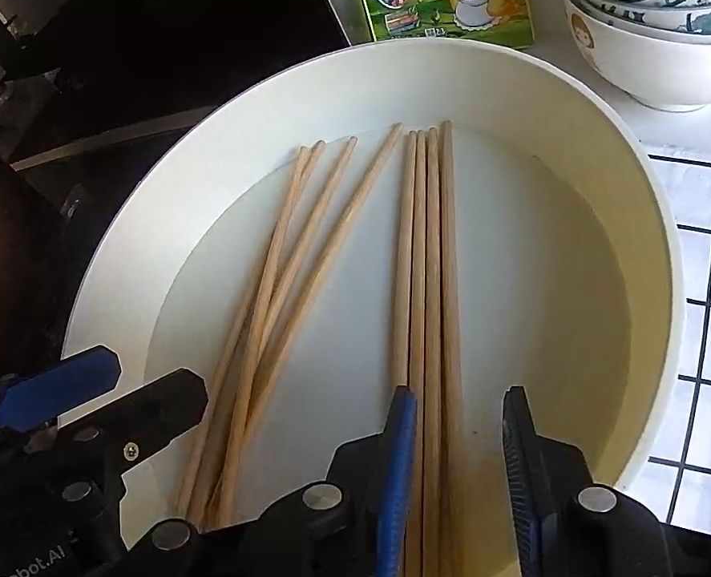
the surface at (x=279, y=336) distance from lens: 9.6 inches
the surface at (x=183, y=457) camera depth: 9.3 inches
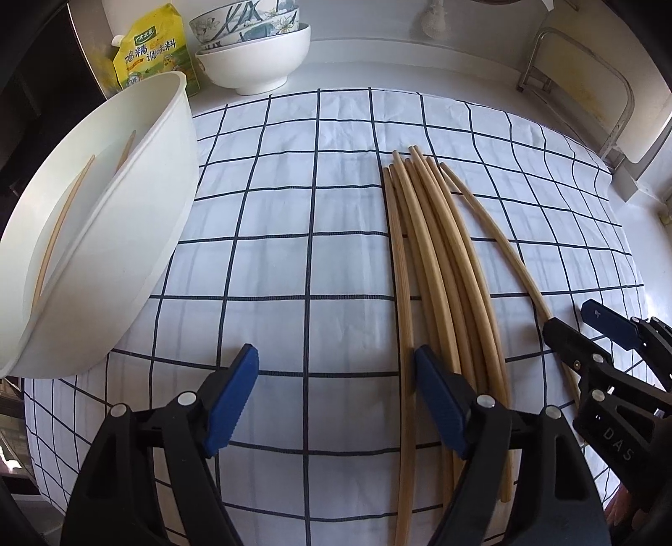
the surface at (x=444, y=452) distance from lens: 3.8 inches
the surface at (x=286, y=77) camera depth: 9.5 inches
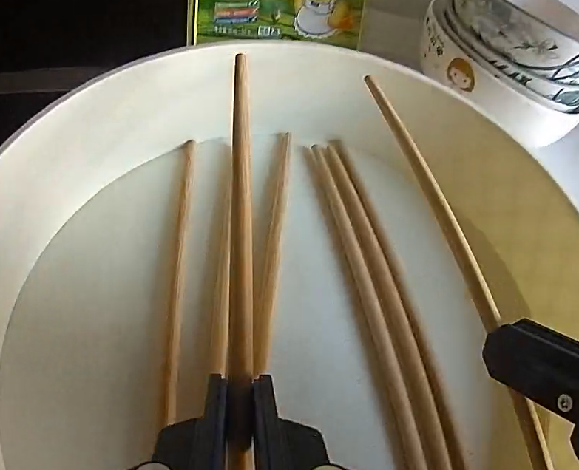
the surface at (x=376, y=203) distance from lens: 9.2 inches
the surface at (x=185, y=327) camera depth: 7.1 inches
